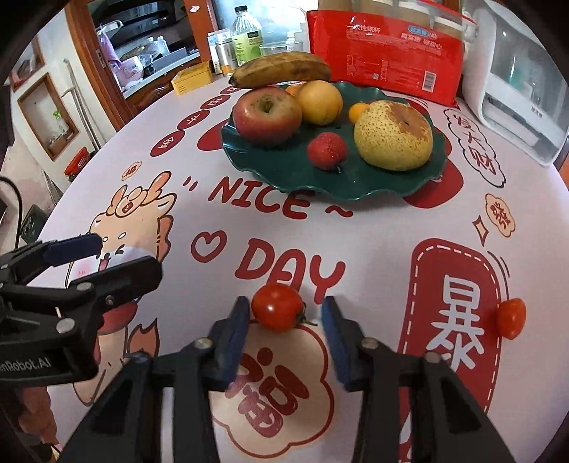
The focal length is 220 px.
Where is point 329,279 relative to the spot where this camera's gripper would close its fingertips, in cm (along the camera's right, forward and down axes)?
(2.8, 0.8, -1.5)

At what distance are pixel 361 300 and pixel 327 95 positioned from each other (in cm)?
19.5

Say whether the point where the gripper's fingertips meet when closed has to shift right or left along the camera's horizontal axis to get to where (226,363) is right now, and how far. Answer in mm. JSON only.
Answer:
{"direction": "left", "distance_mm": 24}

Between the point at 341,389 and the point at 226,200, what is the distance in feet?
0.55

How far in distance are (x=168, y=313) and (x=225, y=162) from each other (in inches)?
6.24

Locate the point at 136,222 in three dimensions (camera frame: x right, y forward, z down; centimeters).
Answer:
(-15.6, 18.8, -2.4)

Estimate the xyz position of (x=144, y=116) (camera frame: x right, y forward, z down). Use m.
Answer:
(-0.349, 0.383, -0.316)

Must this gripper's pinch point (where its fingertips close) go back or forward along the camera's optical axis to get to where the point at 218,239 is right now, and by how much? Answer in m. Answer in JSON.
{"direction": "forward", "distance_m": 0.033}

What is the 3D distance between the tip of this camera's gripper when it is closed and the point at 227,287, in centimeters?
4.3

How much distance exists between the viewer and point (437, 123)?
228mm

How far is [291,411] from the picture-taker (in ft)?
0.32

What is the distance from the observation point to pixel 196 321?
132 mm

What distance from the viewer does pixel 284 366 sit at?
0.11m

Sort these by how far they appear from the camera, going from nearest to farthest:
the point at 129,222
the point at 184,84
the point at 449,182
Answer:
the point at 449,182 < the point at 129,222 < the point at 184,84

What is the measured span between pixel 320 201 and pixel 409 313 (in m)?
0.11

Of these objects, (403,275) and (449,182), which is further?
(449,182)

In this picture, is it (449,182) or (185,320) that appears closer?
(185,320)

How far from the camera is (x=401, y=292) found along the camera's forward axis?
0.12 m

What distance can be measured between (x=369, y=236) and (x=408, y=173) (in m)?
0.07

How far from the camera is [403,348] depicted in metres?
0.11

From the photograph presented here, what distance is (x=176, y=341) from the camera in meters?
0.12

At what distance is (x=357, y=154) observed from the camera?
18.6 cm

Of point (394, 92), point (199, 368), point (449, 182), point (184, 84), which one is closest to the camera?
point (199, 368)

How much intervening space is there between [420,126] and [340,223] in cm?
10.7

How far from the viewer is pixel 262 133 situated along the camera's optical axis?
6.91 inches

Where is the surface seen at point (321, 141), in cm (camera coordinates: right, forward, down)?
(2.9, 15.8, -8.3)

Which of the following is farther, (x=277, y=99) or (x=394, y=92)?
(x=394, y=92)
